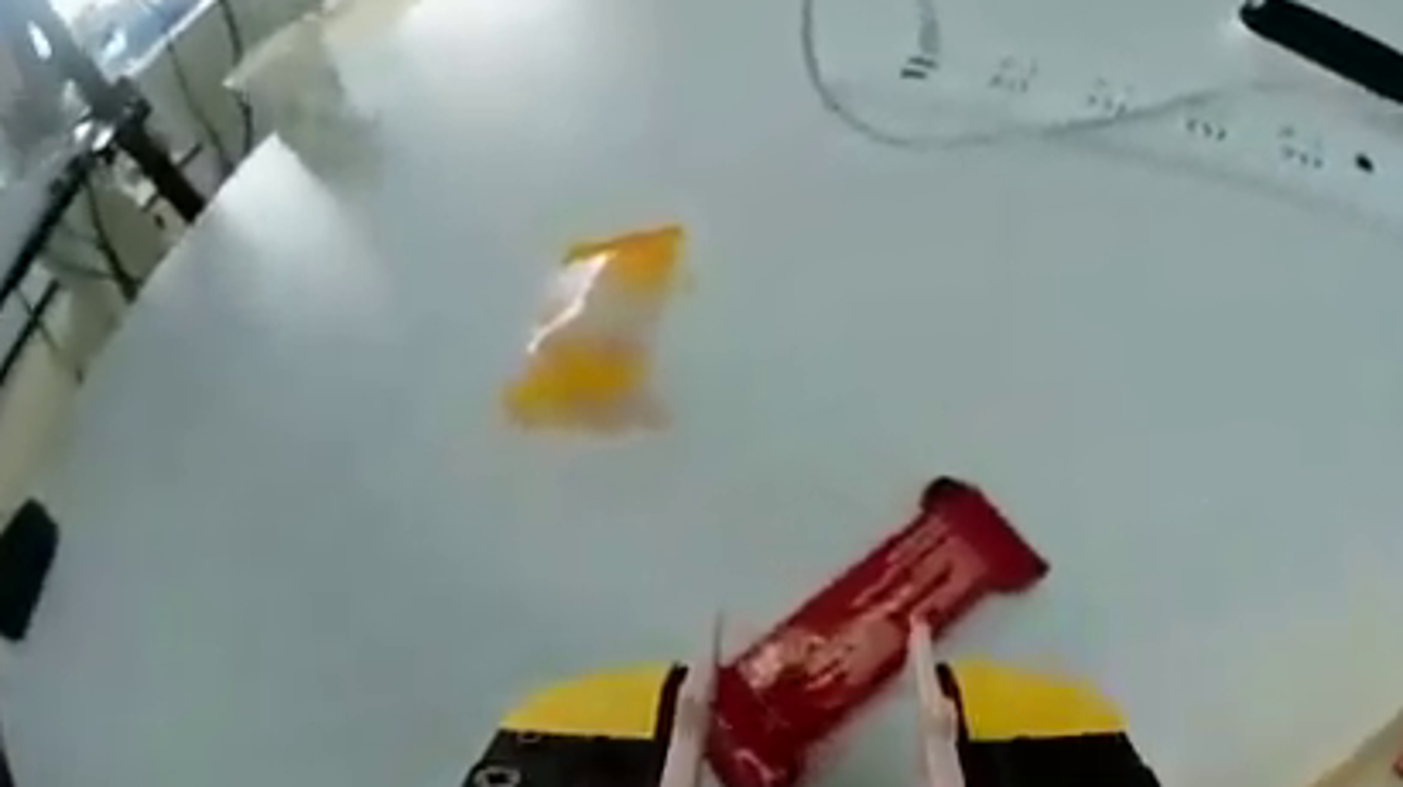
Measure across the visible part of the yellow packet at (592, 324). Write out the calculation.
Actual size ≈ 6.5 cm
Endpoints: (578, 426), (605, 240)
Size in pixels = √((605 − 578)² + (426 − 240)²) = 188 px
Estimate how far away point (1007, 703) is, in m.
0.090
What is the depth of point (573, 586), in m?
0.194
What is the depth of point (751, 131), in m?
0.303
